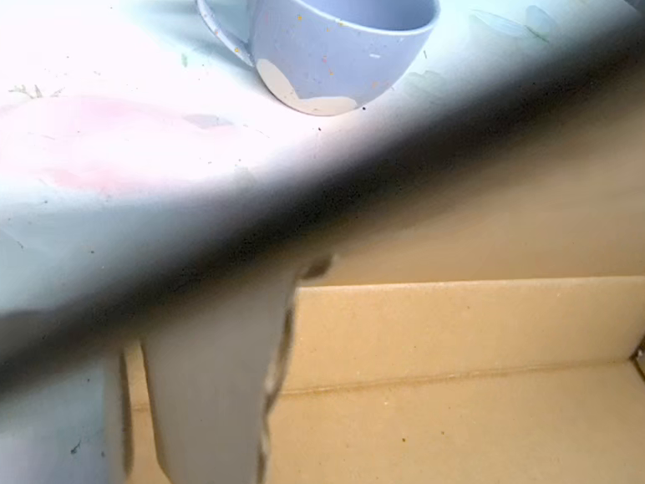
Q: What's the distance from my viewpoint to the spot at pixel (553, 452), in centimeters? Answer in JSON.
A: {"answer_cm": 27.5}
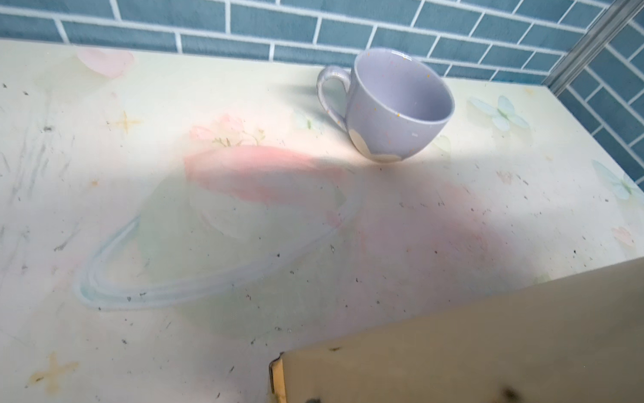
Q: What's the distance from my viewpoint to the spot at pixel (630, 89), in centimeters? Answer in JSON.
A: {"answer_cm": 59.5}
